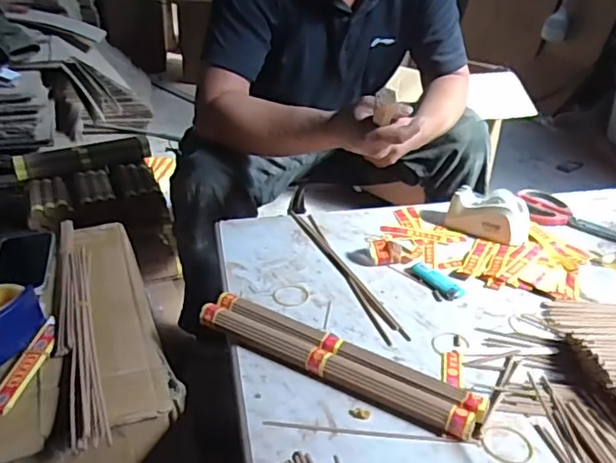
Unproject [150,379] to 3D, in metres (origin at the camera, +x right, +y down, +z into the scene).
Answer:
(-0.177, 0.167, 0.643)

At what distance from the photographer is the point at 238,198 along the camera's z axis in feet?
3.231

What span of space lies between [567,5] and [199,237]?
7.459 feet

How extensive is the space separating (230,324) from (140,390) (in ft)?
0.393

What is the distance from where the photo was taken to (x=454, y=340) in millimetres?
654

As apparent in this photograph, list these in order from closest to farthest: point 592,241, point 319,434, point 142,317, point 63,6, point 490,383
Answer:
point 319,434 → point 490,383 → point 142,317 → point 592,241 → point 63,6

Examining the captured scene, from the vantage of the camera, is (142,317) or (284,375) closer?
(284,375)

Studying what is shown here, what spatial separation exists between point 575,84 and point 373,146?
201.1cm

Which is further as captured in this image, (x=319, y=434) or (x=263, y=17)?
(x=263, y=17)

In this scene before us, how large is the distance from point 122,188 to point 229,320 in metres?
0.756

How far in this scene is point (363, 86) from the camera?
112.7cm

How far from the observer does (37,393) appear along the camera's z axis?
614 mm

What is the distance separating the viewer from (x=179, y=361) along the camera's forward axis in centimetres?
103.6

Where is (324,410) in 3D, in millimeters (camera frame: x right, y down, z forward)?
(16, 176, 562)

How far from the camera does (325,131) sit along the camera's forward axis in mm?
833

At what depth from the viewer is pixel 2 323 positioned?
64.1cm

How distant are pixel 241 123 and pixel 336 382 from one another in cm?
46.9

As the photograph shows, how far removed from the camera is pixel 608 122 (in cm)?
227.8

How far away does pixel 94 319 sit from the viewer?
0.703 m

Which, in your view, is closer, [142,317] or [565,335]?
[565,335]

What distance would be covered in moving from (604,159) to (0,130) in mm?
2083

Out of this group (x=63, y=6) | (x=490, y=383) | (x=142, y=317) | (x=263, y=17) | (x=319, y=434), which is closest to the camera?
(x=319, y=434)

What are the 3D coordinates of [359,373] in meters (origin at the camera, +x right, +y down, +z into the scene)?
(0.052, 0.144, 0.582)
